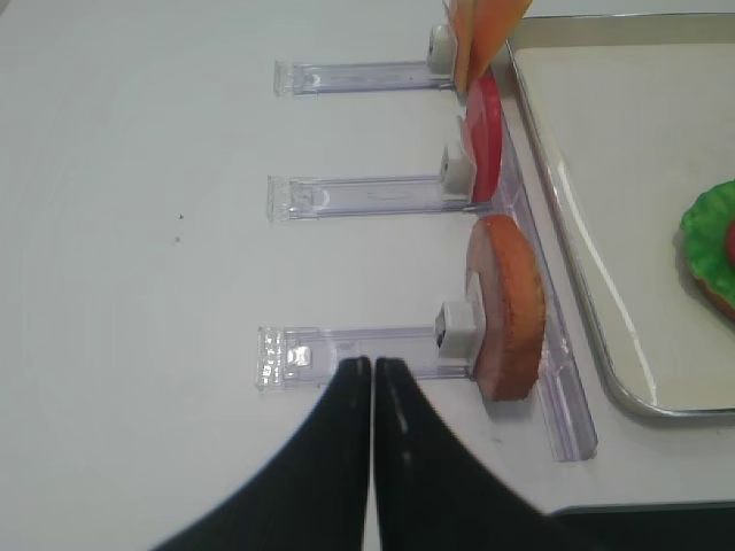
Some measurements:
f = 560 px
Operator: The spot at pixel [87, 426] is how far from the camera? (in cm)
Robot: 33.2
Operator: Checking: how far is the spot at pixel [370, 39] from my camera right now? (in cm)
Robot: 54.1
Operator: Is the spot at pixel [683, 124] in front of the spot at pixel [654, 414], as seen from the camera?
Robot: no
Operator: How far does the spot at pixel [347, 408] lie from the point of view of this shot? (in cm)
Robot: 9.2
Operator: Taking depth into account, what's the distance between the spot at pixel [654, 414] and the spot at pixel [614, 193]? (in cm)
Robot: 16.2
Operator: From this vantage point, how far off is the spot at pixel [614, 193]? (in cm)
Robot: 40.3
